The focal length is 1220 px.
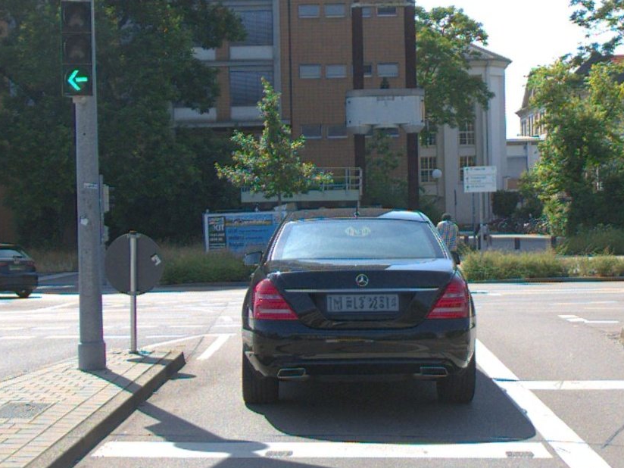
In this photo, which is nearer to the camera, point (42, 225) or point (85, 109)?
point (85, 109)

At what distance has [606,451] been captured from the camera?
7.78 meters

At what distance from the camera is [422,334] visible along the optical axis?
863 centimetres

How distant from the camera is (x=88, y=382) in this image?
10376 mm

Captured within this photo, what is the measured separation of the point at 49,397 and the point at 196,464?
2315 mm

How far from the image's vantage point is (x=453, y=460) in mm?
7660

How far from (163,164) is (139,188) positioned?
133 centimetres

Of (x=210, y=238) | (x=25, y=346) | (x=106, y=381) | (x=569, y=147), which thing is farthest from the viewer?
(x=569, y=147)

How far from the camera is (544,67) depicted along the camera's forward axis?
74986 mm

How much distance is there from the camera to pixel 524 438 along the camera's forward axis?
8.33m

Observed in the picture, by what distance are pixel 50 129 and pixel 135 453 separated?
43122 mm

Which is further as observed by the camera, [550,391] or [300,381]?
[550,391]

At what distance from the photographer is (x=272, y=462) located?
8.17 m

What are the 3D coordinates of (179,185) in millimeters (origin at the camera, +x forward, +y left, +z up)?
(57784, 6184, 2184)

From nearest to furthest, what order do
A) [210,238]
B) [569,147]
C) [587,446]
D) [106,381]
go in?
[587,446] < [106,381] < [210,238] < [569,147]

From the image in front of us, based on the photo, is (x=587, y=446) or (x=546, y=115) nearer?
(x=587, y=446)

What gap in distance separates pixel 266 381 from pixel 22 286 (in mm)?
24065

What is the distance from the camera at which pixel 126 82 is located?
50622 mm

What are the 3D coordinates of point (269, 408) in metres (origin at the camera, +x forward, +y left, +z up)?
(9.55, 0.33, -1.29)

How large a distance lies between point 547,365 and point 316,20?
66095mm

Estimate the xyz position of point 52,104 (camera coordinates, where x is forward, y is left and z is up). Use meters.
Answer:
(50.20, 10.55, 5.02)

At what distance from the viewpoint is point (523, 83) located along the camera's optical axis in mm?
75646

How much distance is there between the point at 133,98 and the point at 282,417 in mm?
44112
